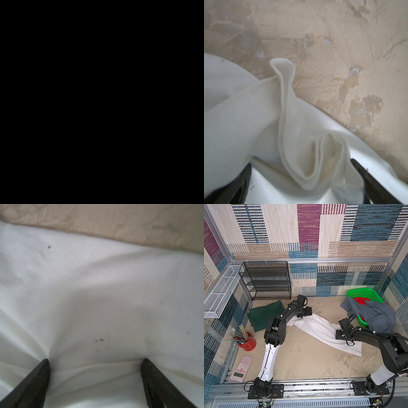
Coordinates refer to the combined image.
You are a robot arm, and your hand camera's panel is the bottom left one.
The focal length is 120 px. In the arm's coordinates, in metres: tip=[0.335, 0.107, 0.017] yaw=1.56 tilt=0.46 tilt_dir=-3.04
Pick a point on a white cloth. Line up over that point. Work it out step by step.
White cloth: at (93, 290)
Spot straight below the gripper: (95, 368)
Error right in the image ≈ -0.001 m
Error up in the image ≈ 0.060 m
Image right, in the arm's axes = (cos(yaw), sin(yaw)) = (cos(1.56), sin(1.56)) = (0.011, 1.000)
Image up, in the arm's axes = (-sin(yaw), cos(yaw)) = (-1.000, 0.011)
Move = error right × image right + error up × image up = -0.001 × (0.011, 1.000) + 0.060 × (-1.000, 0.011) = (-0.060, 0.000) m
Goal = tip + move = (0.335, 0.107) + (-0.060, 0.000) = (0.275, 0.107) m
Length of the move = √((-0.060)² + 0.000²) = 0.060 m
Lined up to begin with (within 0.02 m)? 0.060 ≥ 0.02, so no
